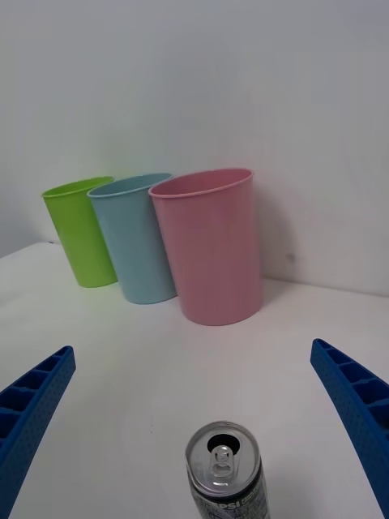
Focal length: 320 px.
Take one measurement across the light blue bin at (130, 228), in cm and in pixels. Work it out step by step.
Real size ≈ 25.8 cm
Edges: (129, 177), (134, 301)
Size in the image = √((134 - 129)² + (301 - 177)²) = 124 px
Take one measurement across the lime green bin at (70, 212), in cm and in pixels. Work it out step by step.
Real size ≈ 25.5 cm
Edges: (77, 182), (81, 285)
Size in the image = √((81 - 77)² + (285 - 182)²) = 103 px
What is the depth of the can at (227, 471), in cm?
21.2
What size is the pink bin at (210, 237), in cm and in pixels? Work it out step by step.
Real size ≈ 26.3 cm
Edges: (199, 172), (215, 324)
Size in the image = √((215 - 199)² + (324 - 172)²) = 153 px
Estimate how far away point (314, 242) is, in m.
0.540
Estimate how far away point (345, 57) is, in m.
0.407
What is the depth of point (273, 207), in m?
0.556
